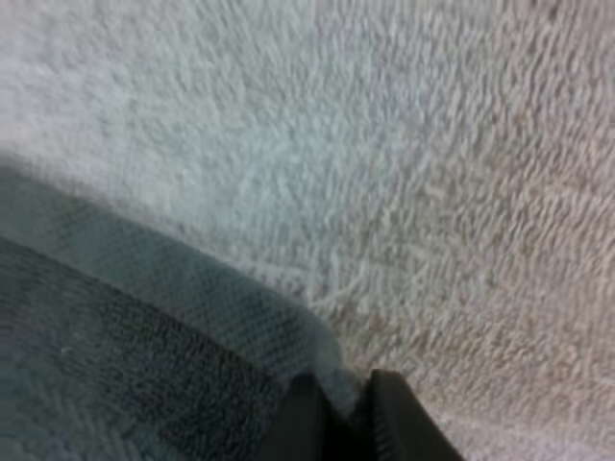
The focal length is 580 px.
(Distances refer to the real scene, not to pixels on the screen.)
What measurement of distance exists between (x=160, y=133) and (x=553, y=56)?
9.5 cm

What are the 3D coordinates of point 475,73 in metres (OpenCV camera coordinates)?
(0.037, -0.039, 0.137)

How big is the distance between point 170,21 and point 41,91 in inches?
1.45

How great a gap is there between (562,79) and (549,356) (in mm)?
71

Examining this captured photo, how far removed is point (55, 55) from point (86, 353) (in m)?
0.075

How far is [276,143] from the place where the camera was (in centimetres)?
14.5

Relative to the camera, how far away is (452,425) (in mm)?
163

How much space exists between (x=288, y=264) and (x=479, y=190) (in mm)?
52

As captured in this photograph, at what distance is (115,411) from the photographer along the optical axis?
0.154 metres

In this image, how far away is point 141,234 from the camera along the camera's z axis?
148mm

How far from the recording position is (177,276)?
0.147 meters

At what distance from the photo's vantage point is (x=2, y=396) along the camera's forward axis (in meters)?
0.158

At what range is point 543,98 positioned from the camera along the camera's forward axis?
13.8cm

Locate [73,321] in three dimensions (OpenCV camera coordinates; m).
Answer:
(-0.062, 0.021, 0.151)

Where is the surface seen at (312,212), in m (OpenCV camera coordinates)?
(0.000, -0.007, 0.149)

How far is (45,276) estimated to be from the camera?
151 mm

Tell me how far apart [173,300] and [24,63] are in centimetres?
6.8

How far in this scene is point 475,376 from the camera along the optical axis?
15.9 centimetres
